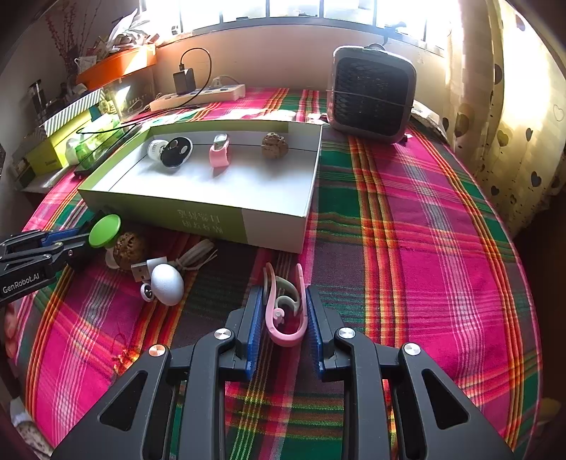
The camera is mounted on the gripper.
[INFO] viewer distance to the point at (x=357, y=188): 19.6 cm
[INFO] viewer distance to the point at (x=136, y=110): 47.8 cm
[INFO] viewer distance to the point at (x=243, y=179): 20.3 cm
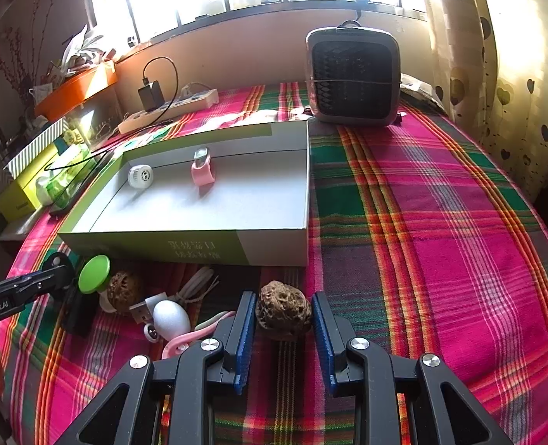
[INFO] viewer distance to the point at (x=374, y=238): 15.7 cm
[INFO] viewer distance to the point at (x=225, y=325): 8.9 cm
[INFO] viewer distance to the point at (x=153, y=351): 12.0 cm
